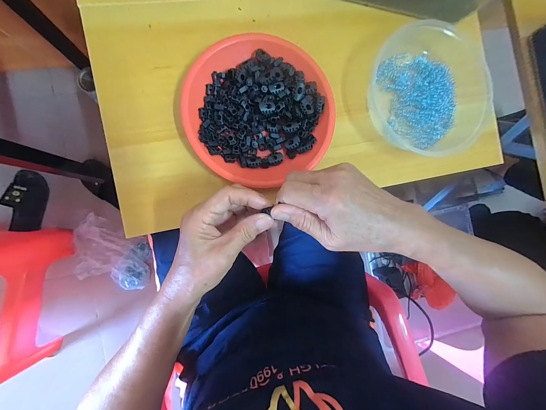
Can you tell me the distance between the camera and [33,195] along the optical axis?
2.309 feet

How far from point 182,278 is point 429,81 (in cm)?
43.8

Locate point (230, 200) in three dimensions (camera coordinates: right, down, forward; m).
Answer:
(-0.041, -0.005, 0.219)

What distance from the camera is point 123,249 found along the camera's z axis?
0.75 meters

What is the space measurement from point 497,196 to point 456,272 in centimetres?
99.8

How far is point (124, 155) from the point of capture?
0.964ft

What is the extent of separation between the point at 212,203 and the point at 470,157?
43.2 cm

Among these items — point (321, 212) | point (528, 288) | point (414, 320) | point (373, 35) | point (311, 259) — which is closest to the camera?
point (321, 212)

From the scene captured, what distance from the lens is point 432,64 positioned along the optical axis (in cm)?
35.3

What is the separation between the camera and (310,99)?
31.1 cm

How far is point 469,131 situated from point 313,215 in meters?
0.30

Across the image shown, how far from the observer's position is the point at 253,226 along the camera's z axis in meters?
0.23

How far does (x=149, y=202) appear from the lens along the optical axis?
300 mm

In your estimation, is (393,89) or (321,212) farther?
(393,89)

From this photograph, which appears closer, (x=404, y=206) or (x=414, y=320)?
(x=404, y=206)

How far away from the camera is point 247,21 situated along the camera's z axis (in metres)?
0.33

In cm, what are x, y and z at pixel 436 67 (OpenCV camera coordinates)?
(25.2, -21.1, 35.3)

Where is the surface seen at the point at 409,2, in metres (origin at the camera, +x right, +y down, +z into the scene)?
(0.202, -0.299, 0.339)

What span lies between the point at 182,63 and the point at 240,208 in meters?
0.22

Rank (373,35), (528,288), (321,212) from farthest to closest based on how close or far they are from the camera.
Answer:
(373,35) > (528,288) > (321,212)

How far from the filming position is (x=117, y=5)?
0.30 meters

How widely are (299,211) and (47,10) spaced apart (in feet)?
2.61

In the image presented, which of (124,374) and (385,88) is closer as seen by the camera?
(124,374)
